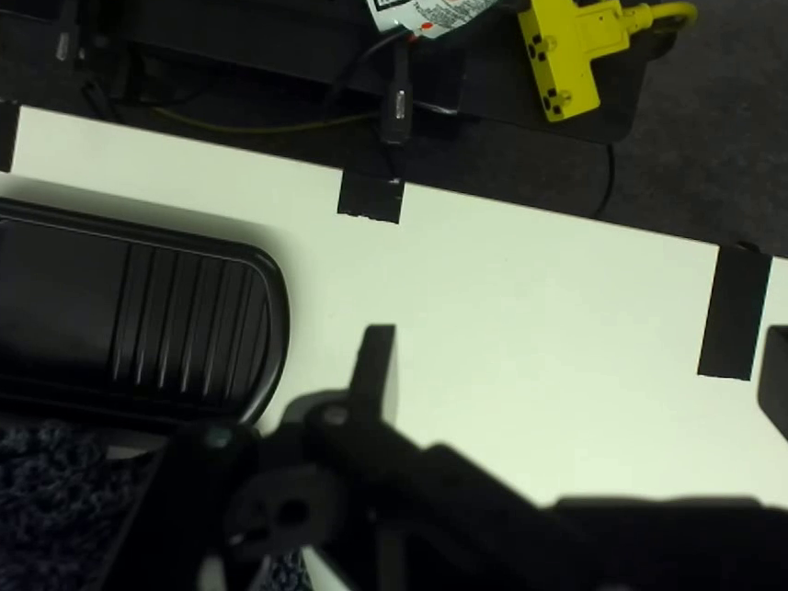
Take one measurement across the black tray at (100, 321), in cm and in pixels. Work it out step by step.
Real size ≈ 15.1 cm
Opposite edges: (86, 421), (119, 221)
Size in pixels = √((119 - 86)² + (421 - 221)²) = 203 px
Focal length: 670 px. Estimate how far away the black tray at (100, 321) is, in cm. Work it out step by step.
Depth = focal length × real size / size in pixels = 670 × 15.1 / 203 = 49.8 cm
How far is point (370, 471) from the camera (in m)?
0.10
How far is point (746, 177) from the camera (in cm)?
140.2
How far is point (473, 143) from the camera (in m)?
1.33
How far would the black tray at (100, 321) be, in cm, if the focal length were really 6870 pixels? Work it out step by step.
Depth = focal length × real size / size in pixels = 6870 × 15.1 / 203 = 511.0 cm
